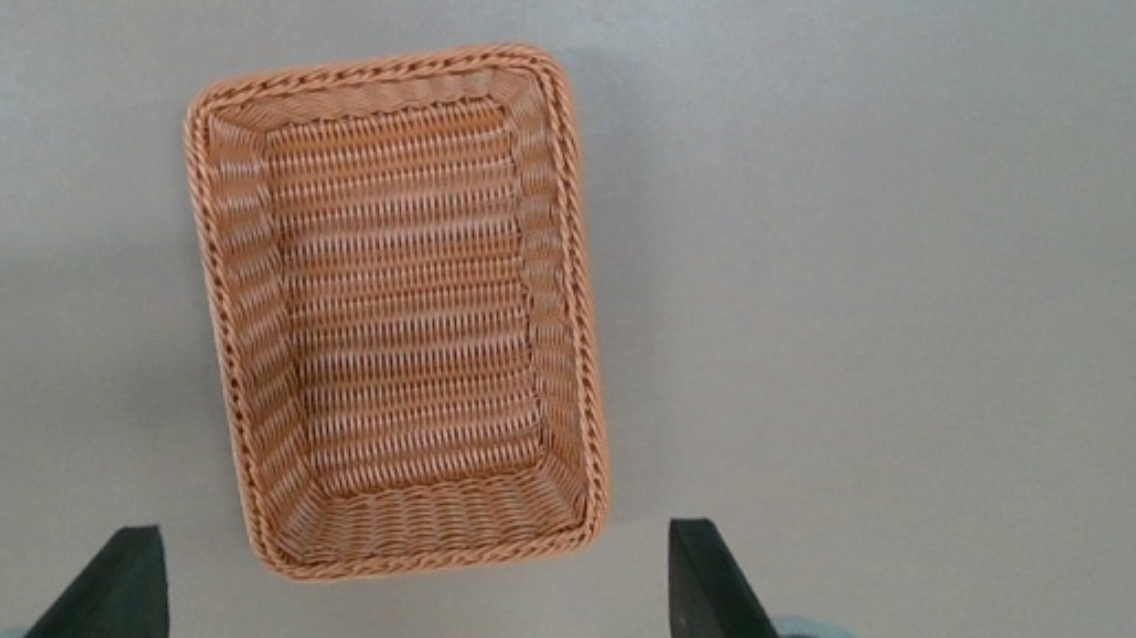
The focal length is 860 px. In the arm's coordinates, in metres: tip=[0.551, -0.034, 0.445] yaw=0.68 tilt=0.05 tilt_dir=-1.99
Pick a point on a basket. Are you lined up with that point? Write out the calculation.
Basket: at (389, 210)
Going straight down, the gripper lands at: (479, 226)
Offset right in the image ≈ -0.063 m
Offset up in the image ≈ 0.011 m
Image right, in the arm's axes = (cos(yaw), sin(yaw)) = (cos(0.68), sin(0.68)) = (0.778, 0.629)
Image up, in the arm's axes = (-sin(yaw), cos(yaw)) = (-0.629, 0.778)
Move = offset right × image right + offset up × image up = -0.063 × (0.778, 0.629) + 0.011 × (-0.629, 0.778) = (-0.056, -0.031) m
New position = tip + move = (0.551, -0.034) + (-0.056, -0.031) = (0.495, -0.065) m
Distance to move = √((-0.056)² + (-0.031)²) = 0.064 m
Lined up (within 0.02 m)? 0.064 ≥ 0.02, so no
